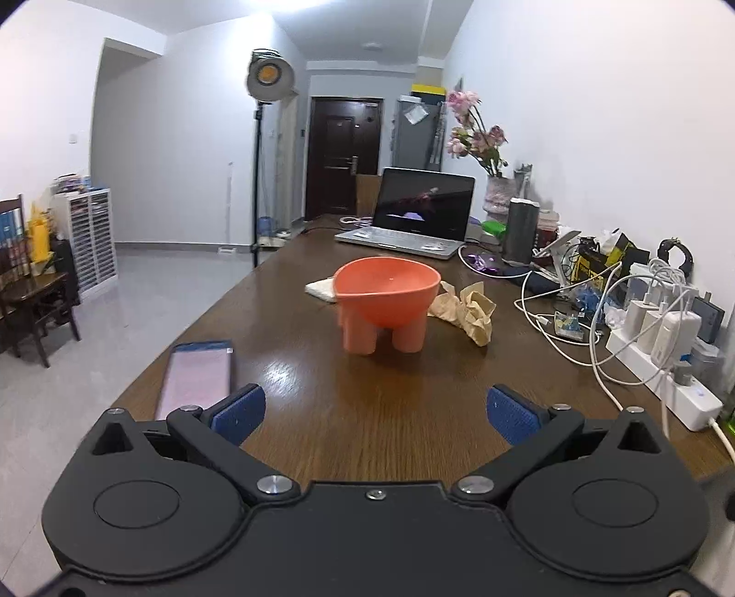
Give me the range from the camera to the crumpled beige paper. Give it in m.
0.481

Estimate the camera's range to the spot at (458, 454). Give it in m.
0.268

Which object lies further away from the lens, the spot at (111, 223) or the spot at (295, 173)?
spot at (295, 173)

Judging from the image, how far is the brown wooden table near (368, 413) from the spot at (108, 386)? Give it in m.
1.795

